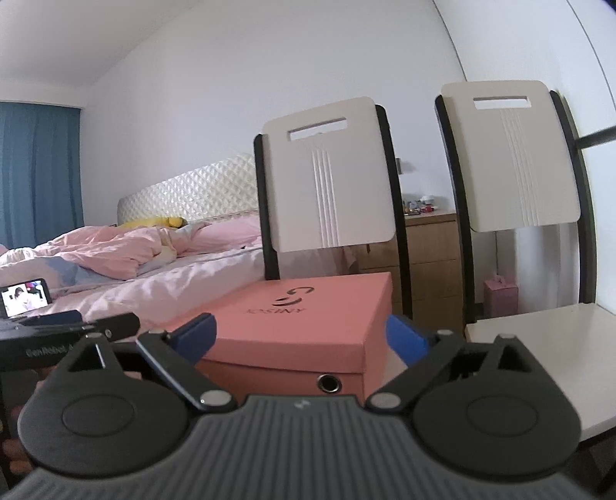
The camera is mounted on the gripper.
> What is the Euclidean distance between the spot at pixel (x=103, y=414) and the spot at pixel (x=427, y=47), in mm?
1777 mm
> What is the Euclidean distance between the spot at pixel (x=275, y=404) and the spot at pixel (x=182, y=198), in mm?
1895 mm
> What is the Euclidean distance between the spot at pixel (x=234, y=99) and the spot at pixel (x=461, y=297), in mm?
1688 mm
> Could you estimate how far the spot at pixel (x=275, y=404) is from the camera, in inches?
2.2 in
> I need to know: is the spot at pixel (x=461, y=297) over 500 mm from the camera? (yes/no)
yes
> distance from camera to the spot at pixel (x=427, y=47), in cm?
117.9 cm
